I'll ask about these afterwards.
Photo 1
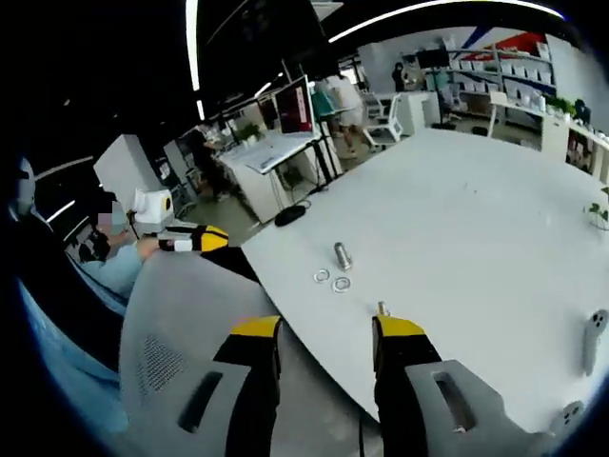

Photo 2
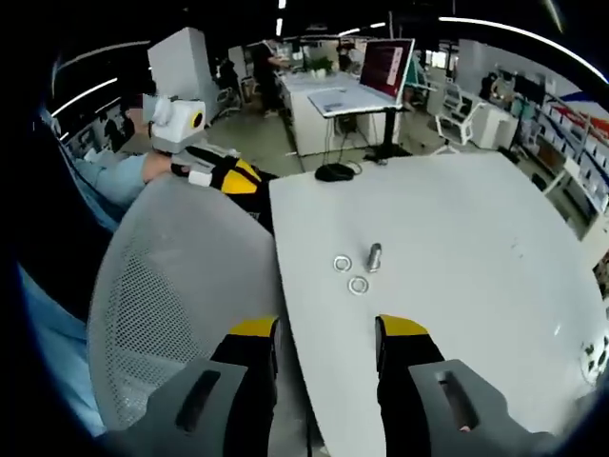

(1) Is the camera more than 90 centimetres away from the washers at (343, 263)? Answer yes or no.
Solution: No.
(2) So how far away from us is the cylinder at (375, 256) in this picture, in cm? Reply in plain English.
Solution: Approximately 33.7 centimetres.
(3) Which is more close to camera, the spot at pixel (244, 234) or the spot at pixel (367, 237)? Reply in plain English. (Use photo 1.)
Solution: The nearer one is the spot at pixel (367, 237).
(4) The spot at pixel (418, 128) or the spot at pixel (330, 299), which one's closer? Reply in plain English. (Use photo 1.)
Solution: Pretty sure it's the spot at pixel (330, 299).
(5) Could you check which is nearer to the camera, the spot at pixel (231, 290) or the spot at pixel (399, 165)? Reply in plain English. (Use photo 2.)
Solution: The spot at pixel (231, 290) is closest.
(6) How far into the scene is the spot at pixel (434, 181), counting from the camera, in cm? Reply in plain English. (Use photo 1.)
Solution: Roughly 55.9 centimetres.
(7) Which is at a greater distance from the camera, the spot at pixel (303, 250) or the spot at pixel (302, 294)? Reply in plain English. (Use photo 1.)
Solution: The spot at pixel (303, 250) is more distant.
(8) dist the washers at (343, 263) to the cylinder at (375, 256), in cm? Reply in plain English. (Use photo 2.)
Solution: Estimated: 7.3 centimetres.
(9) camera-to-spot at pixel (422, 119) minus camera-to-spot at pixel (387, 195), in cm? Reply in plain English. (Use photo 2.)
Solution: By about 225.1 centimetres.
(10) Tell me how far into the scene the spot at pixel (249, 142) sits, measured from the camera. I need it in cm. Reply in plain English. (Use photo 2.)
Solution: Maybe 257.6 centimetres.
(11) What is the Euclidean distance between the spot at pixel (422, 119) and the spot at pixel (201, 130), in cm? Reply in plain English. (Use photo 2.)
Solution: Around 361.1 centimetres, point to point.
